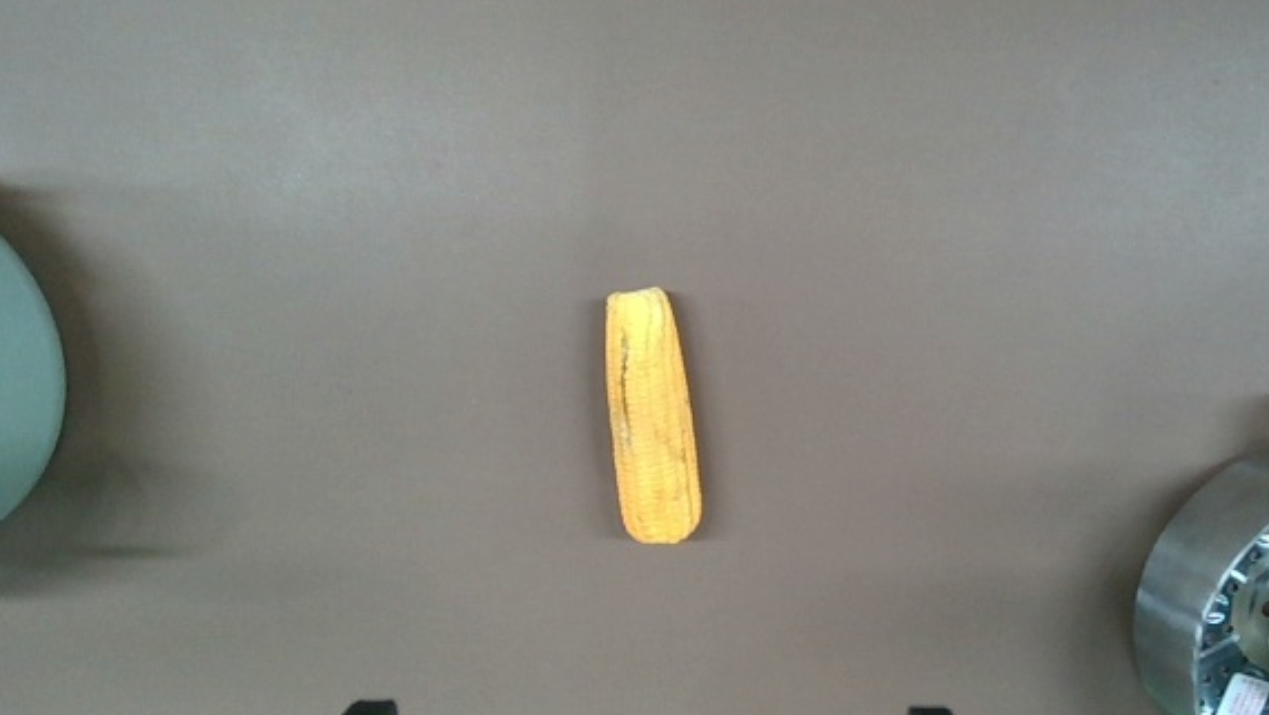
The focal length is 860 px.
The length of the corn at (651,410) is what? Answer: 15 cm
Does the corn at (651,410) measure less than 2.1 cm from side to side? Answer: No
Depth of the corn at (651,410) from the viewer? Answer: 51 cm
